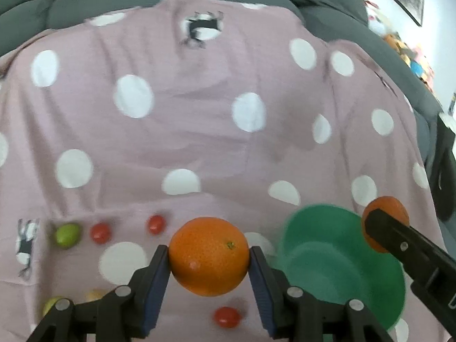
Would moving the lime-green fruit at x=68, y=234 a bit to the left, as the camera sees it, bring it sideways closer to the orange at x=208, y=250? No.
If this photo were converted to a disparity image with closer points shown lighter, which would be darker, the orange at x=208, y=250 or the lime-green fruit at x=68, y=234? The lime-green fruit.
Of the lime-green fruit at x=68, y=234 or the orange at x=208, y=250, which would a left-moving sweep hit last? The lime-green fruit.
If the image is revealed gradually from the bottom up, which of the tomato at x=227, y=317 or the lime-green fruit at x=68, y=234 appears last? The lime-green fruit.
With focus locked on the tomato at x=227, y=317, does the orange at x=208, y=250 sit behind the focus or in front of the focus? In front of the focus.
